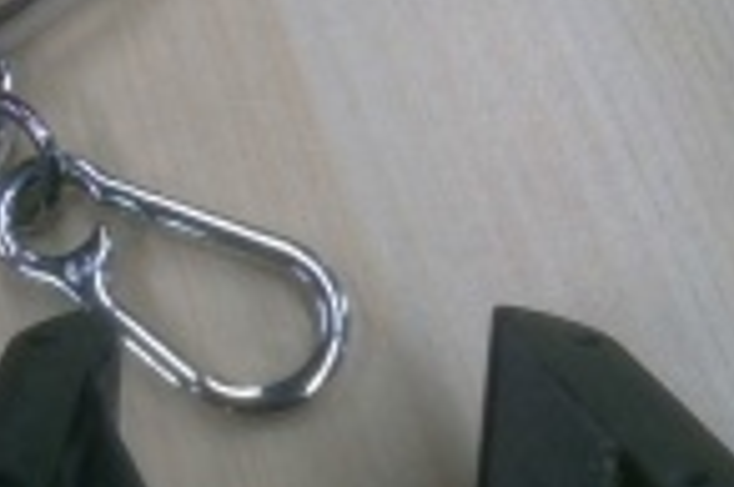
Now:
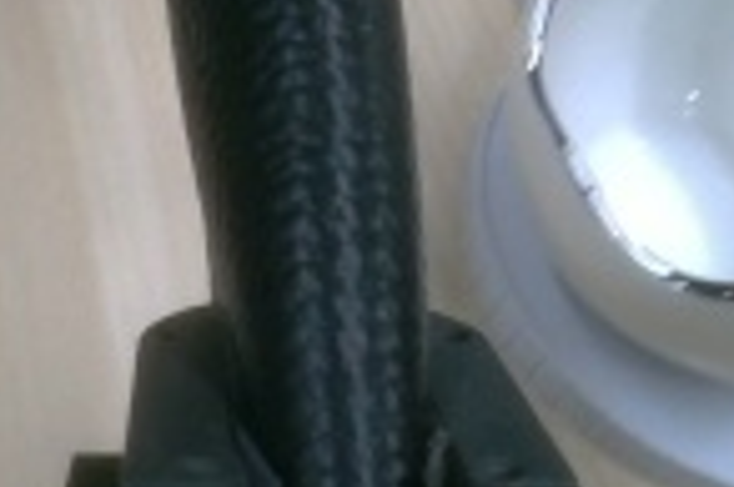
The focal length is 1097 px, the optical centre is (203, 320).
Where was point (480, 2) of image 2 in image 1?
out of view
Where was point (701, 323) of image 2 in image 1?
out of view
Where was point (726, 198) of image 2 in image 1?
out of view
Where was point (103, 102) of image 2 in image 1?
out of view
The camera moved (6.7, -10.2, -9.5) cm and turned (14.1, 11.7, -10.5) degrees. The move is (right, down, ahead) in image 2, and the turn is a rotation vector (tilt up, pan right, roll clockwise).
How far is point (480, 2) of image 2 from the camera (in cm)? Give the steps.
Same point in image 1: out of view, so can't triangulate
Depth by eye ≈ 35.6 cm
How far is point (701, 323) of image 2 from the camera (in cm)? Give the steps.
Same point in image 1: out of view, so can't triangulate
Depth by eye ≈ 23.8 cm
